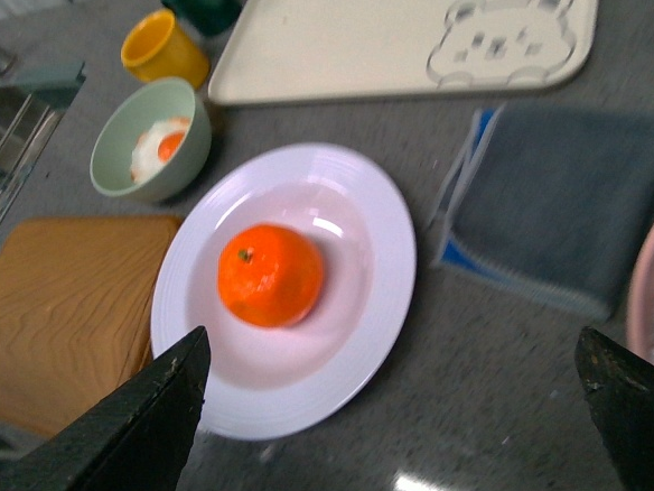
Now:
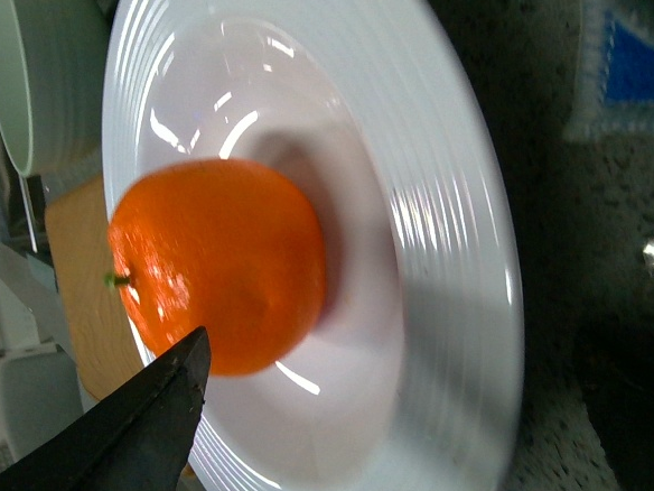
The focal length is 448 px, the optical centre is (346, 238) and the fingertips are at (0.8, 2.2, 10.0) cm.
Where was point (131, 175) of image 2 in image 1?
[215, 222]
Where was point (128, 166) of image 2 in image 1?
[215, 217]
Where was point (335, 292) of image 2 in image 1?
[315, 308]
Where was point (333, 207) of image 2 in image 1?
[329, 271]
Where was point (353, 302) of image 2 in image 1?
[325, 312]
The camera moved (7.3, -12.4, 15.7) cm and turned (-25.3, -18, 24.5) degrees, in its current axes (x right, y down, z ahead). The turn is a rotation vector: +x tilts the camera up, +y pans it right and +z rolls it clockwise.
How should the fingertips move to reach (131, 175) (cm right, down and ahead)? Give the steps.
In image 1: (215, 222)
Lens distortion: small
Corrected for the turn = (215, 222) rotated by (25.3, 18, -24.5) degrees = (313, 48)
Disparity in x = 313 − 131 = 182 px
Pixels from centre = 313 − 346 = -33 px
Depth = (focal length × move right − pixels from centre × move ahead) ÷ disparity = (448 × 7.3 − (-33) × 15.7) ÷ 182 = (3270.4 − (-518.1)) ÷ 182 = 3788.5 ÷ 182 = 20.8 cm
Right of the camera = (x − centre x) × depth ÷ focal length = (131 − 346) × 20.8 ÷ 448 = -10.0 cm
Down from the camera = (y − centre y) × depth ÷ focal length = (175 − 238) × 20.8 ÷ 448 = -2.9 cm
From the fingertips = (right, down, depth) − fingertips = (-10.0, -2.9, 20.8) − (0.8, 2.2, 10.0) = (-10.8, -5.1, 10.8) cm
Between the fingers? no
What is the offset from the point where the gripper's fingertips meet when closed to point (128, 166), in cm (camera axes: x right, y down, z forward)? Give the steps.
In image 1: (215, 217)
Lens distortion: small
Corrected for the turn = (215, 217) rotated by (25.3, 18, -24.5) degrees = (311, 43)
Disparity in x = 311 − 128 = 183 px
Pixels from centre = 311 − 346 = -35 px
Depth = (focal length × move right − pixels from centre × move ahead) ÷ disparity = (448 × 7.3 − (-35) × 15.7) ÷ 183 = (3270.4 − (-549.5)) ÷ 183 = 3819.9 ÷ 183 = 20.9 cm
Right of the camera = (x − centre x) × depth ÷ focal length = (128 − 346) × 20.9 ÷ 448 = -10.2 cm
Down from the camera = (y − centre y) × depth ÷ focal length = (166 − 238) × 20.9 ÷ 448 = -3.4 cm
From the fingertips = (right, down, depth) − fingertips = (-10.2, -3.4, 20.9) − (0.8, 2.2, 10.0) = (-11.0, -5.6, 10.9) cm
Between the fingers? no
